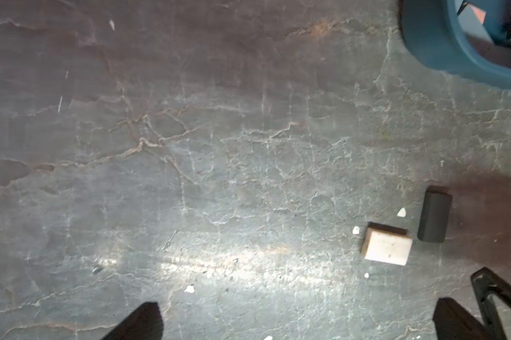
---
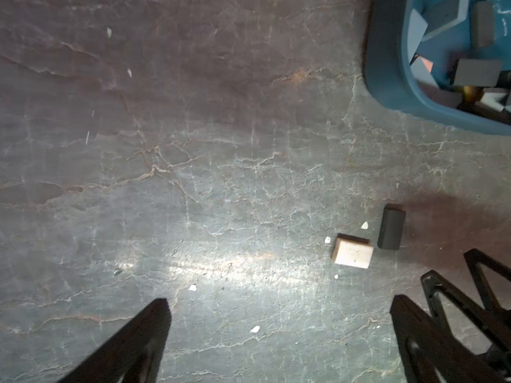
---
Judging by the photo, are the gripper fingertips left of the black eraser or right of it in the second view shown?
left
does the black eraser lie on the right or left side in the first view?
right
